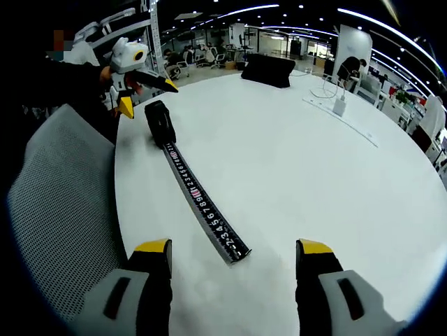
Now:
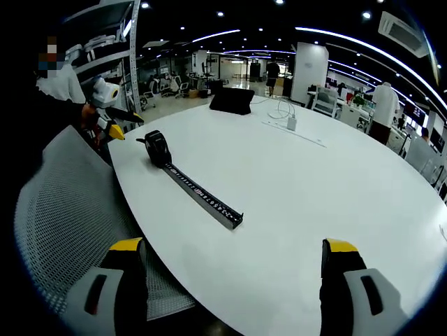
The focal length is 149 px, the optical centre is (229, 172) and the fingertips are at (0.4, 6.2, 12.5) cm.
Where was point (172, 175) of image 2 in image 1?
[171, 160]
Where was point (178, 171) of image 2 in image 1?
[180, 155]
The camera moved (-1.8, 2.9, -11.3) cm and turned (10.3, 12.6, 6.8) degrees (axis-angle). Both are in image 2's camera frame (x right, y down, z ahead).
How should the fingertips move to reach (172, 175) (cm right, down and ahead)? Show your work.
In image 1: (171, 160)
Lens distortion: small
Without the rotation = (171, 160) rotated by (-10.3, -12.6, -6.8) degrees = (129, 197)
Parallax in x = 129 - 172 = -43 px
Pixels from centre = 129 - 229 = -100 px
Depth = (focal length * move right - pixels from centre * move ahead) / parallax = (149 * (-1.8) - (-100) * (-11.3)) / (-43) = (-268.2 - 1130) / (-43) = -1398.2 / (-43) = 32.5 cm
Right of the camera: about -13.2 cm
Down from the camera: about 0.7 cm
Offset = (right, down, depth) - fingertips = (-13.2, 0.7, 32.5) - (0.4, 6.2, 12.5) = (-13.6, -5.5, 20.0) cm
Between the fingers? no
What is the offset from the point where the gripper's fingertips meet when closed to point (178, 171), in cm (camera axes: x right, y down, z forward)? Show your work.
In image 1: (180, 155)
Lens distortion: small
Without the rotation = (180, 155) rotated by (-10.3, -12.6, -6.8) degrees = (140, 190)
Parallax in x = 140 - 178 = -38 px
Pixels from centre = 140 - 229 = -89 px
Depth = (focal length * move right - pixels from centre * move ahead) / parallax = (149 * (-1.8) - (-89) * (-11.3)) / (-38) = (-268.2 - 1005.7) / (-38) = -1273.9 / (-38) = 33.5 cm
Right of the camera: about -11.9 cm
Down from the camera: about -0.1 cm
Offset = (right, down, depth) - fingertips = (-11.9, -0.1, 33.5) - (0.4, 6.2, 12.5) = (-12.3, -6.3, 21.0) cm
Between the fingers? no
